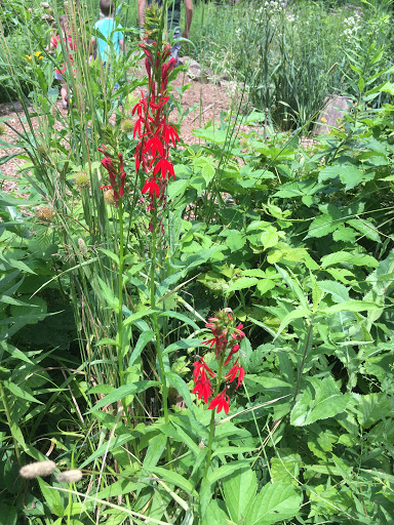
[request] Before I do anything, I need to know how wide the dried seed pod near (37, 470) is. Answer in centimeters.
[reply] A grasp on the dried seed pod near (37, 470) requires a jaw opening of about 1.7 cm.
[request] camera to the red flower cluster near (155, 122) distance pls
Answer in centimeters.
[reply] In this image, the depth of the red flower cluster near (155, 122) is roughly 93.5 cm.
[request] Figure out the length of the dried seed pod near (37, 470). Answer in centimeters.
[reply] A ruler laid along the dried seed pod near (37, 470) would read about 4.3 cm.
